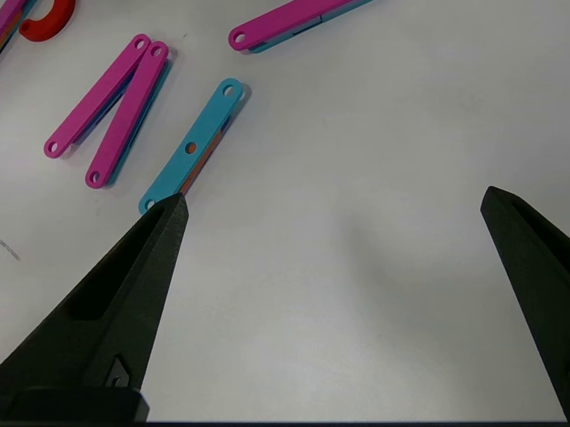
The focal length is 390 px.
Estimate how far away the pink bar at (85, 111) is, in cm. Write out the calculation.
True size ~ 12.9 cm
Opposite edges: (48, 157), (147, 37)
Size in pixels = sqrt((147 - 48)**2 + (157 - 37)**2) = 156 px
Depth = focal length * true size / size in pixels = 390 * 12.9 / 156 = 32.2 cm
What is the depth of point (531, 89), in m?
0.234
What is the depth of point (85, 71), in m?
0.344
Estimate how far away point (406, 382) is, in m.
0.214
